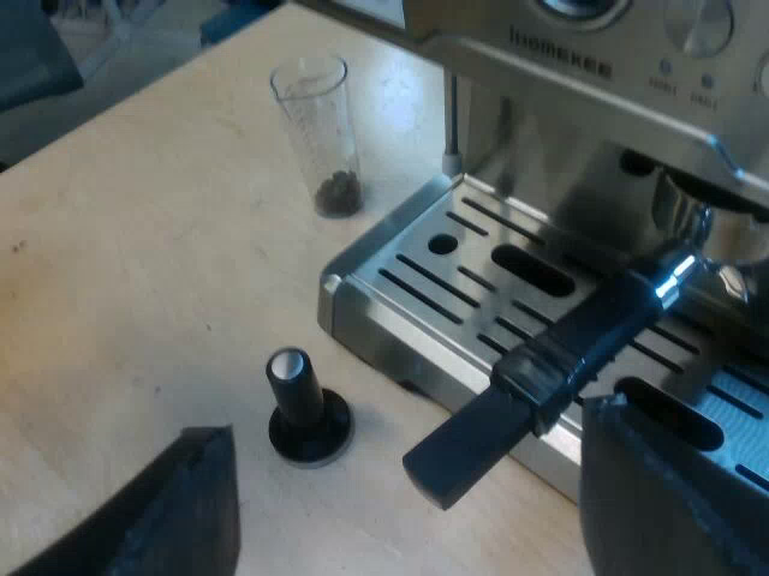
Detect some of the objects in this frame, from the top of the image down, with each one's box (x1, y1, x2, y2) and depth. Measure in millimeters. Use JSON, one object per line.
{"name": "silver espresso machine", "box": [303, 0, 769, 508], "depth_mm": 440}
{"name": "dark chair", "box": [0, 0, 83, 112], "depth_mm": 1220}
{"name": "clear glass cup", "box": [270, 56, 363, 217], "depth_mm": 519}
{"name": "dark coffee grounds", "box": [315, 170, 362, 217], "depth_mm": 549}
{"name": "black portafilter", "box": [403, 244, 701, 510], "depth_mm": 261}
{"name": "black coffee tamper", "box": [266, 348, 353, 468], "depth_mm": 423}

